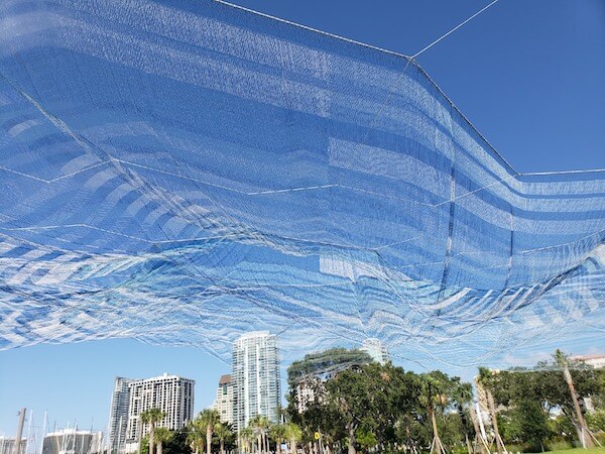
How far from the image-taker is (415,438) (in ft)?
165

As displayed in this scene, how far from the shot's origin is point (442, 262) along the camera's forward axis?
276 inches

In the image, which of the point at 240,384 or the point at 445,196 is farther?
the point at 240,384

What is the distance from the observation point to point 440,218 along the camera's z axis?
5.88 meters

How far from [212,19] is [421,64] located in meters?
1.81

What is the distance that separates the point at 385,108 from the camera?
4.43 meters

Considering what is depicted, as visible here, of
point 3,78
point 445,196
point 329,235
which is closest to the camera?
point 3,78

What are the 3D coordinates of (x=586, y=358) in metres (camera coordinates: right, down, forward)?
(6.06, 2.81, 10.67)

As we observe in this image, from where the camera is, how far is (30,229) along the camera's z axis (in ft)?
23.4

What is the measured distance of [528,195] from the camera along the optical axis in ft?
20.0

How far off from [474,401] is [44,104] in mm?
44219

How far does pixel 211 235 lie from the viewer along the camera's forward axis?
7.42 m

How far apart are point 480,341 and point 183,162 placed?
8469 mm

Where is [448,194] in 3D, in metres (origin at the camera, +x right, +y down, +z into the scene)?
(1.59, -0.36, 5.47)

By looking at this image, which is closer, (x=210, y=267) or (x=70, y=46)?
(x=70, y=46)

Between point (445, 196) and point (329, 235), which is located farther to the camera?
point (329, 235)

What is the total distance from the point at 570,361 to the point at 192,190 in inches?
399

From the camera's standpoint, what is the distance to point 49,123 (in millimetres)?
4922

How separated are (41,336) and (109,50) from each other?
8.75m

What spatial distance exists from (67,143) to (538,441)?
2112 inches

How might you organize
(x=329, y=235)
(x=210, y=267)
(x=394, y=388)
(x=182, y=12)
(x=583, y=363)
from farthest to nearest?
(x=394, y=388) > (x=583, y=363) > (x=210, y=267) > (x=329, y=235) > (x=182, y=12)

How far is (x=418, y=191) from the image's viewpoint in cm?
540

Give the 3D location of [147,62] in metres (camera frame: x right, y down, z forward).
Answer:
(-1.23, -1.31, 3.99)
